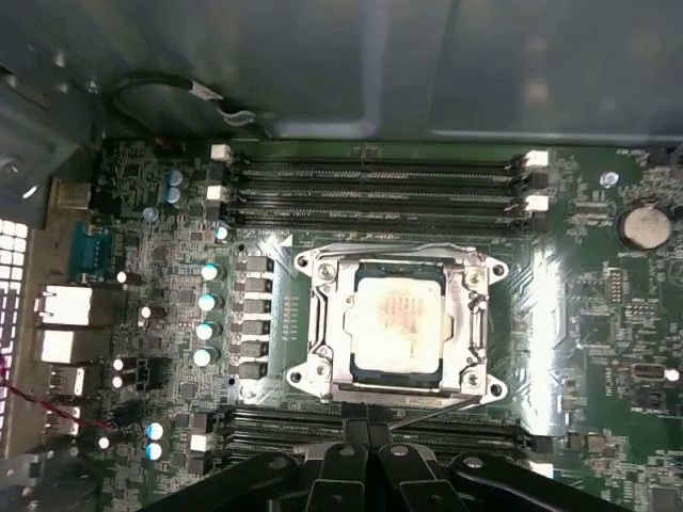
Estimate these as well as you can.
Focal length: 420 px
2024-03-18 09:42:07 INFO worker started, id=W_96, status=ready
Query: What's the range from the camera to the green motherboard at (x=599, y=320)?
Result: 198 millimeters
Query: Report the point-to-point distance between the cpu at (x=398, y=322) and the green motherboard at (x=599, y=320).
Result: 96 millimeters
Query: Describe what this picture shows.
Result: A black gripper reaches toward a green computer motherboard inside a metal case, with a processor held in a metal bracket between banks of memory slots.
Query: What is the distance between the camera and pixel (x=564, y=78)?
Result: 155 millimeters
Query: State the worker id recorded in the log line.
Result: W_96
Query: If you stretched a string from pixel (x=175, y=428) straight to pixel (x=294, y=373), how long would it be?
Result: 65 millimeters
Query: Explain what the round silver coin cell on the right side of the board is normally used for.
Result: It keeps the clock running and preserves the board's settings when the power is off.
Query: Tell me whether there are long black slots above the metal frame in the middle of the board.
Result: Yes, there are.
